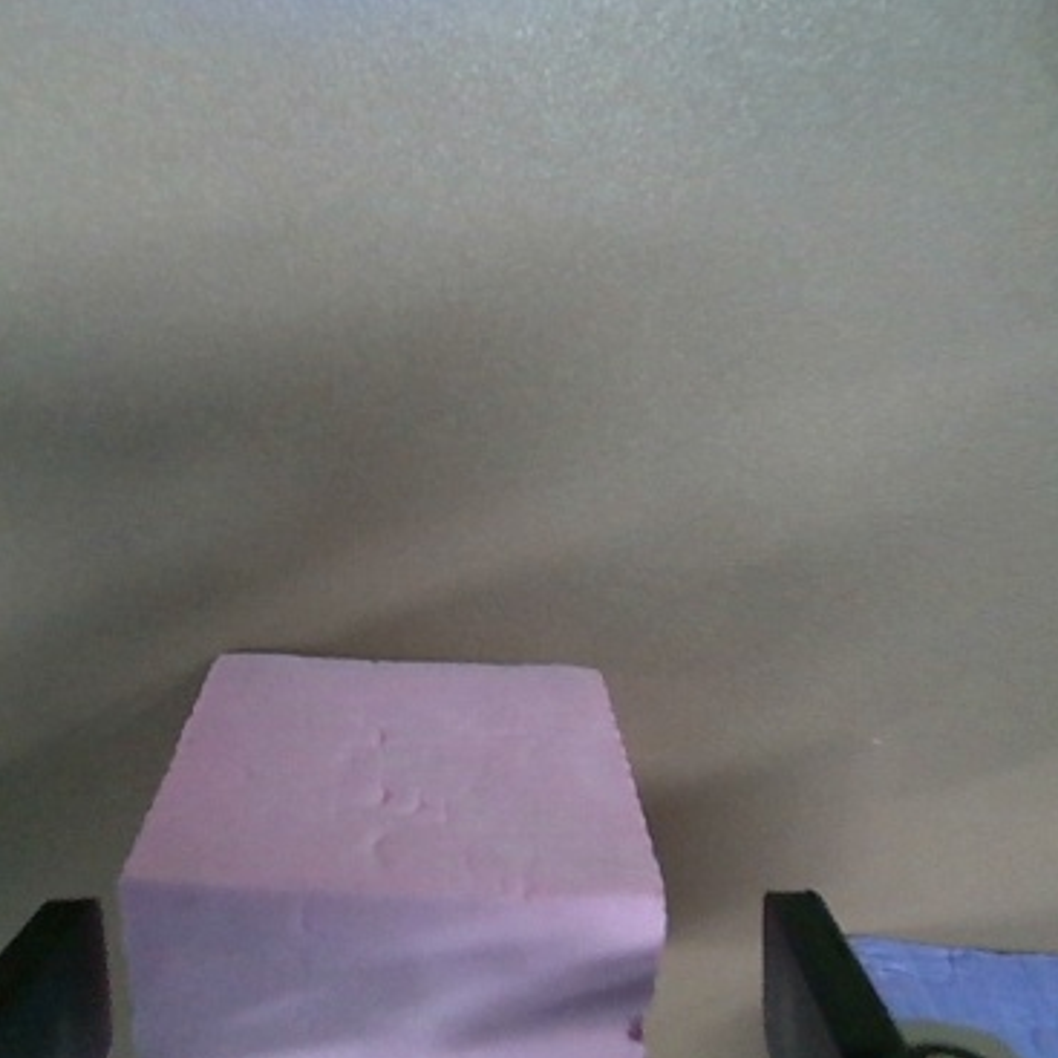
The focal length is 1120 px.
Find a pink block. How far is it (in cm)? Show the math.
Pixel: (393, 900)
Edges: (125, 922), (664, 922)
Apparent span = 664 - 125 = 539 px
Real span ≈ 6.1 cm
Depth = focal length · real span / apparent span = 1120 · 6.1 / 539 = 12.7 cm
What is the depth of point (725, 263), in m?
0.162
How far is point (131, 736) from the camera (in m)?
0.183
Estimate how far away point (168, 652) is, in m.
0.178
